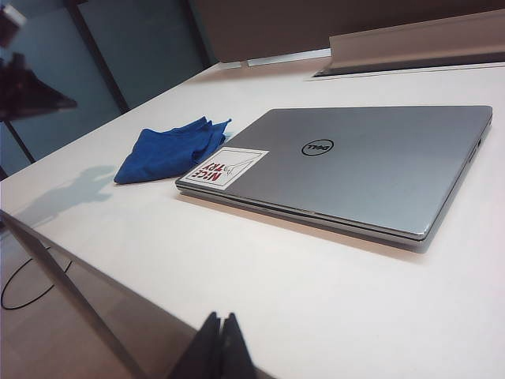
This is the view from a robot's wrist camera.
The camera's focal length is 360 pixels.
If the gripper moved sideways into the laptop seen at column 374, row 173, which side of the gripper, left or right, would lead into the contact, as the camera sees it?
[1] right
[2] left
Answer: 1
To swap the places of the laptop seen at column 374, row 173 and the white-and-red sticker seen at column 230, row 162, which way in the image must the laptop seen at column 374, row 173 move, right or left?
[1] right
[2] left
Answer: 2
